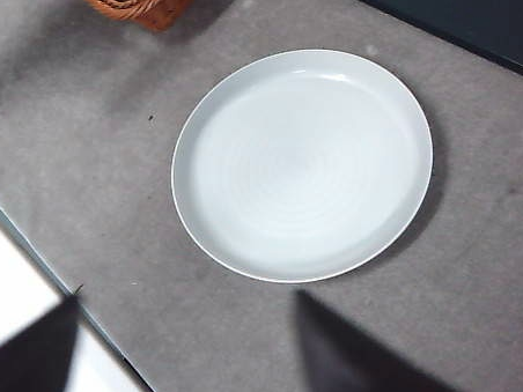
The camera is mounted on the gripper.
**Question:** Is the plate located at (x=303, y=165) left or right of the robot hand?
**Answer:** Right

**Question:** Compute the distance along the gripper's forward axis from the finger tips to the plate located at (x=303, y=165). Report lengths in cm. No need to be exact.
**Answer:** 26 cm

